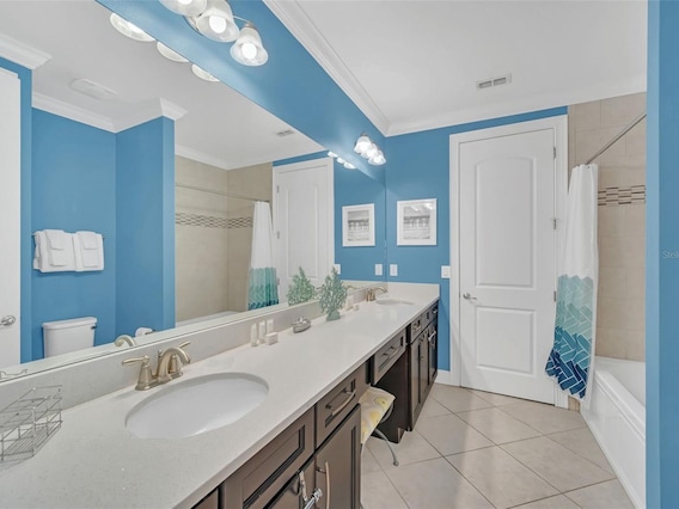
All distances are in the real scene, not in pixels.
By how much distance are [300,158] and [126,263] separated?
1.26 metres

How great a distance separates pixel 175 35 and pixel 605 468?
10.1 ft

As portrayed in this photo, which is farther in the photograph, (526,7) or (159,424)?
(526,7)

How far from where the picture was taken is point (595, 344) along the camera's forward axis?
8.38 ft

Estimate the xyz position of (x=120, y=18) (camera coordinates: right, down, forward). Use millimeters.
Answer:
(-691, -741, 931)

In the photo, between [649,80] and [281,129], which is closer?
[649,80]

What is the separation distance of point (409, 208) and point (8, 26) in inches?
112

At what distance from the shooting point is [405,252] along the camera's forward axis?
3137 mm

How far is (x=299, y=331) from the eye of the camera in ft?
5.77

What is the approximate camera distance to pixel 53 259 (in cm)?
75

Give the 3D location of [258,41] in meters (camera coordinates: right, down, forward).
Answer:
(-0.34, -0.89, 1.27)

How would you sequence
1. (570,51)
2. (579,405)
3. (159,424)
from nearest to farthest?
(159,424), (570,51), (579,405)

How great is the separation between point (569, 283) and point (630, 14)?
1654 millimetres

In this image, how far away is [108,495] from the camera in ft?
1.75

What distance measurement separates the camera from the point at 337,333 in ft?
5.64

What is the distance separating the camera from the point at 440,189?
303cm

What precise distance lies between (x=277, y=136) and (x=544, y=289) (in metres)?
2.46

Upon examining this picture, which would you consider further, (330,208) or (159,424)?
(330,208)

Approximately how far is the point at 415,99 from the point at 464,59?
0.59 m

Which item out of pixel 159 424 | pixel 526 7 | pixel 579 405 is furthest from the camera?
pixel 579 405

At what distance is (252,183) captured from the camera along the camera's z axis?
1500 mm

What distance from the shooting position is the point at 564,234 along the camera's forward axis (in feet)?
8.32

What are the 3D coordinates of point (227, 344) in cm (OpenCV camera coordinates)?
(-51, 41, 138)
